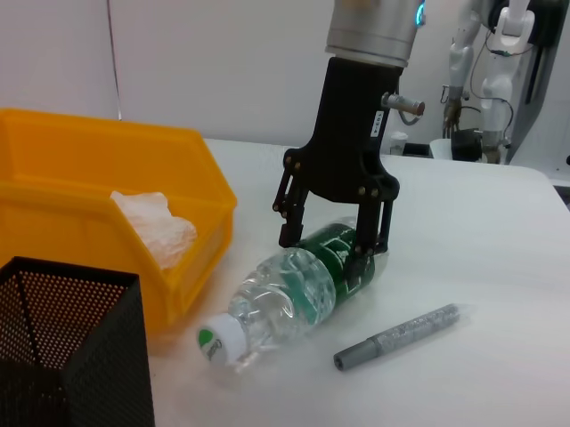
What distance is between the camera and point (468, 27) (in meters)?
2.20

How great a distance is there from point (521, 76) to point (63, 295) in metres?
1.93

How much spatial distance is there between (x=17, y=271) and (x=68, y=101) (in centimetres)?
43.6

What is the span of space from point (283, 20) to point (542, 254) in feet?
1.41

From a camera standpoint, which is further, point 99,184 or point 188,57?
point 188,57

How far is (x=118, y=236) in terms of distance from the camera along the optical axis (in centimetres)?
34.3

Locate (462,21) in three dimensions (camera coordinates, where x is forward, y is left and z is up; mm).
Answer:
(2203, -739, 781)

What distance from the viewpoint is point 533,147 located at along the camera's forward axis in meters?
2.01

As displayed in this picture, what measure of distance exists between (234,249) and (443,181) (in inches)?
11.92

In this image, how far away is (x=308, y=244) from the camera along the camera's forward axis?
1.319ft

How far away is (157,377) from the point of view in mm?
366

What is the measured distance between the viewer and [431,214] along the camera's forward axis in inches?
23.46

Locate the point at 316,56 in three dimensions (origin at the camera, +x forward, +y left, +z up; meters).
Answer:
(0.730, -0.051, 0.214)

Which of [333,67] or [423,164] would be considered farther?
[423,164]

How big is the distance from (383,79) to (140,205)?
0.743 ft

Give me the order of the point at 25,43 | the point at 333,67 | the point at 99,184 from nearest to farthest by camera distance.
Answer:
1. the point at 333,67
2. the point at 99,184
3. the point at 25,43

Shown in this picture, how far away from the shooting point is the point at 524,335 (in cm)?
41.8

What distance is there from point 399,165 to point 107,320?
0.55 m

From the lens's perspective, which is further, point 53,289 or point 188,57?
point 188,57

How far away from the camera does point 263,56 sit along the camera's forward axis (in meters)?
0.74

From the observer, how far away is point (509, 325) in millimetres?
429

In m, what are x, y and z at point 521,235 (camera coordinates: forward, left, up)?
(0.560, -0.248, -0.021)

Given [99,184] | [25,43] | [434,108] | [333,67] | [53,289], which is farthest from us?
[434,108]
